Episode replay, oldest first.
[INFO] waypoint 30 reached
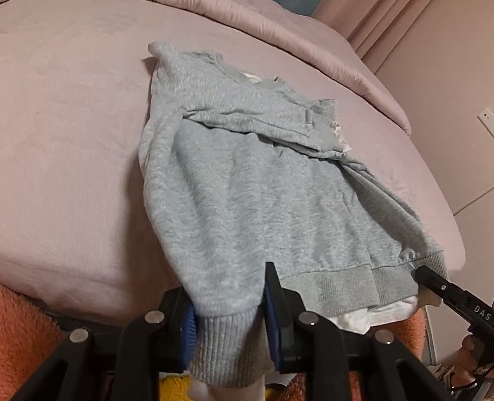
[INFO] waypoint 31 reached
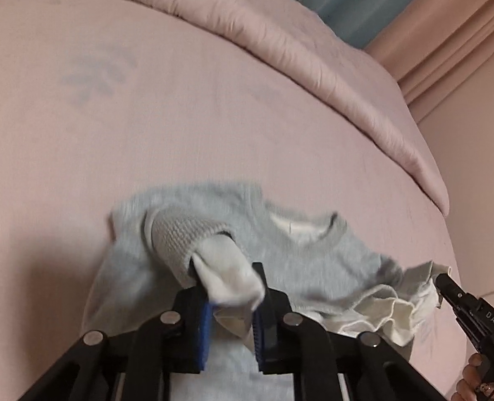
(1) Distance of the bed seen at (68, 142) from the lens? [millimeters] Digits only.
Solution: 189
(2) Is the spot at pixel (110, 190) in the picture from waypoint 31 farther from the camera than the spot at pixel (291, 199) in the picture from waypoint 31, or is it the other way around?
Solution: spot at pixel (291, 199) in the picture from waypoint 31
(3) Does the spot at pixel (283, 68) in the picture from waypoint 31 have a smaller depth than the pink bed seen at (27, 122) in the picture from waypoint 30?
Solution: nope
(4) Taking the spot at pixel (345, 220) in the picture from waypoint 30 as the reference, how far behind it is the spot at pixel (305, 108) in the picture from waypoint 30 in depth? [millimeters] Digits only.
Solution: 151
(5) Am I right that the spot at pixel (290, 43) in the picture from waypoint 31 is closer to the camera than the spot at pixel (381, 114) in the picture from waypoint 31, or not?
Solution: yep
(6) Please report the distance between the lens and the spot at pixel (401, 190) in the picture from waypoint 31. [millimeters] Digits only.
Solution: 610
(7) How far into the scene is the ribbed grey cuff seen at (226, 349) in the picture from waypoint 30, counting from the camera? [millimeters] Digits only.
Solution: 92
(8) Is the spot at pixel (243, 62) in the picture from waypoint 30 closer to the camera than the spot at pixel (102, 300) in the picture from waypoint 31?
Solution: nope
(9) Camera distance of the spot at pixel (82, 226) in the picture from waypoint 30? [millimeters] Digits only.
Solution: 161
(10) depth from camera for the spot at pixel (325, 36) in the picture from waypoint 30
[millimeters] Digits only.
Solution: 1067
